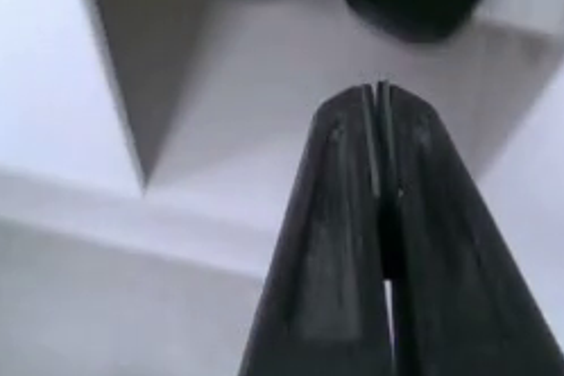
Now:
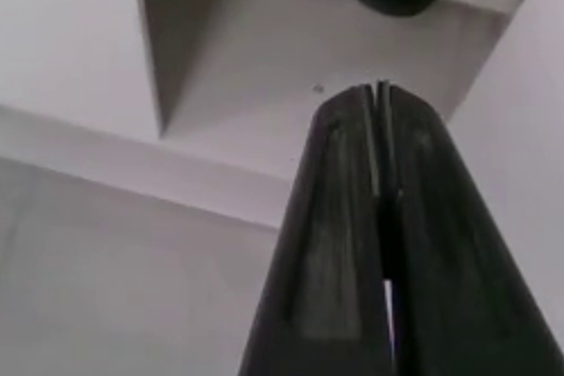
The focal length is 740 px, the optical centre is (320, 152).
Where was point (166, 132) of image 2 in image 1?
[148, 185]
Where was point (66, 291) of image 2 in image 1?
[41, 363]
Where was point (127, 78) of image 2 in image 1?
[95, 127]
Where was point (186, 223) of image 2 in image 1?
[176, 280]
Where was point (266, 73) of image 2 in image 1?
[259, 113]
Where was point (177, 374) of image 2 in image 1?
out of view
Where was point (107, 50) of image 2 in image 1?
[68, 97]
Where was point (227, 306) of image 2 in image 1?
out of view
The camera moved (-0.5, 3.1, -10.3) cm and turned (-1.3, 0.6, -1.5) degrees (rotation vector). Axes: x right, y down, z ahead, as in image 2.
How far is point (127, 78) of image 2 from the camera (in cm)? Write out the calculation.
Same point in image 1: (95, 127)
Lens distortion: small
Without the rotation = (95, 127) rotated by (1.3, -0.6, 1.5) degrees = (87, 104)
Disparity in x = 87 − 127 = -40 px
Pixels from centre = 87 − 320 = -233 px
Depth = (focal length × move right − pixels from centre × move ahead) ÷ disparity = (740 × (-0.5) − (-233) × (-10.3)) ÷ (-40) = (-370 − 2399.9) ÷ (-40) = -2769.9 ÷ (-40) = 69.2 cm
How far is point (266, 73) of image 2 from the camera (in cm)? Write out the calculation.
Same point in image 1: (259, 113)
Lens distortion: small
Without the rotation = (259, 113) rotated by (1.3, -0.6, 1.5) degrees = (252, 94)
Disparity in y = 94 − 73 = 21 px
Pixels from centre = 94 − 152 = -58 px
Depth = (focal length × move down − pixels from centre × move ahead) ÷ disparity = (740 × 3.1 − (-58) × (-10.3)) ÷ 21 = (2294 − 597.4) ÷ 21 = 1696.6 ÷ 21 = 80.8 cm
